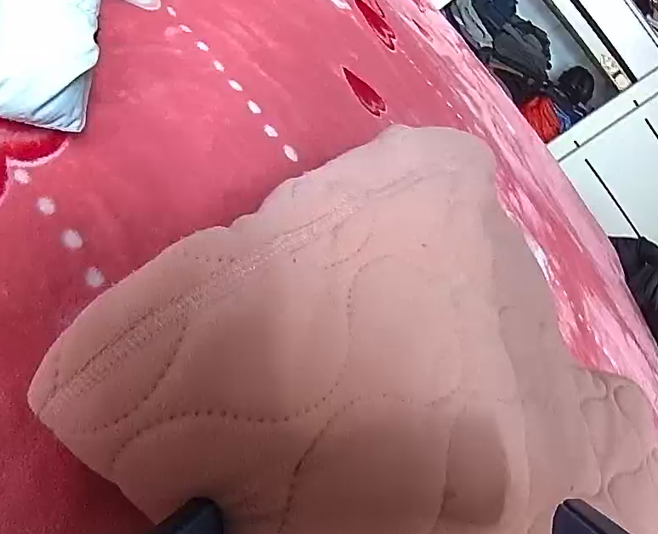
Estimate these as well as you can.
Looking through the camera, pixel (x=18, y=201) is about 7.4 in away.
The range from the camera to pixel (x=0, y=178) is 7.4 in.
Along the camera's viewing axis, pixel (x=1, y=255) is 6.8 in out.
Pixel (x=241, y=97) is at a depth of 13.4 in.
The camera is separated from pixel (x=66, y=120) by 7.9 in.
